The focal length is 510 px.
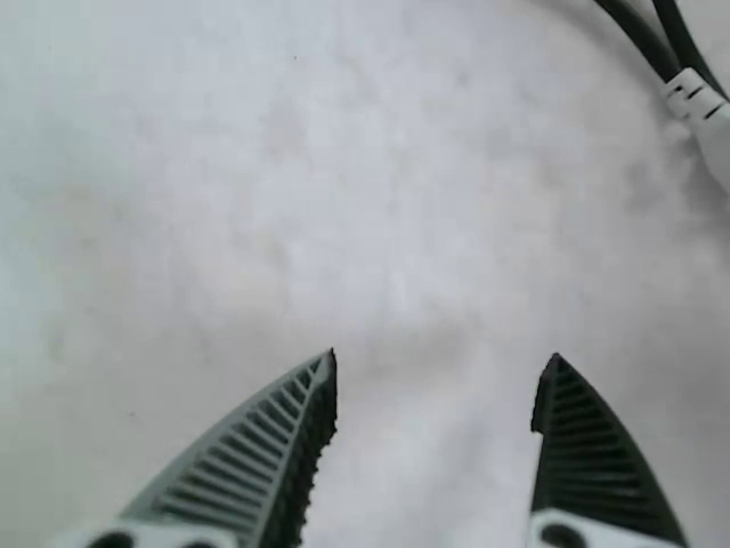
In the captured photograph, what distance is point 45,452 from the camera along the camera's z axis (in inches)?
6.91

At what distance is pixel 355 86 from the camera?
6.30 inches

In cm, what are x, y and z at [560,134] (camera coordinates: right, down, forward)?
(5.6, -4.0, 14.9)

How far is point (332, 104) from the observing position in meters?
0.16

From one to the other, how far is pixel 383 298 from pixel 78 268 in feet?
0.34

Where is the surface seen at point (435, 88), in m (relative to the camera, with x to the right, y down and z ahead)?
(0.021, -0.056, 0.156)

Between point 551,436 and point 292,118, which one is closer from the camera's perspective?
point 551,436

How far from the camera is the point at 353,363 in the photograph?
15.8 centimetres

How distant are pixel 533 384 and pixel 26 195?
0.18m

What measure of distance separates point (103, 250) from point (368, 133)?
97 mm

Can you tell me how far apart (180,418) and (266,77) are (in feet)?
0.37

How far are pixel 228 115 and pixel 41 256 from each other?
0.08 meters

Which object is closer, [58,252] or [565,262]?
[565,262]

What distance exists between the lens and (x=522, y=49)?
0.497 ft

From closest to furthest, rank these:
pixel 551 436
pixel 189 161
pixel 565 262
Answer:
pixel 551 436, pixel 565 262, pixel 189 161

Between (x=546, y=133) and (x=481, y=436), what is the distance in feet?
0.30

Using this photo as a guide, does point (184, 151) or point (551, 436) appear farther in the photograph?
point (184, 151)

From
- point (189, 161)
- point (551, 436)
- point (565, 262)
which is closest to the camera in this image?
point (551, 436)

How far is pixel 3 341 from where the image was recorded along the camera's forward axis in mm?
179

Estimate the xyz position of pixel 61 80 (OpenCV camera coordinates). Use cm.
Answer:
(-10.5, -6.7, 17.8)

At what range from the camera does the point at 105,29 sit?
0.18 meters

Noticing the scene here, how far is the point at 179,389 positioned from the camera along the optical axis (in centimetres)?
16.8

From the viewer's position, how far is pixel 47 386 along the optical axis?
176mm
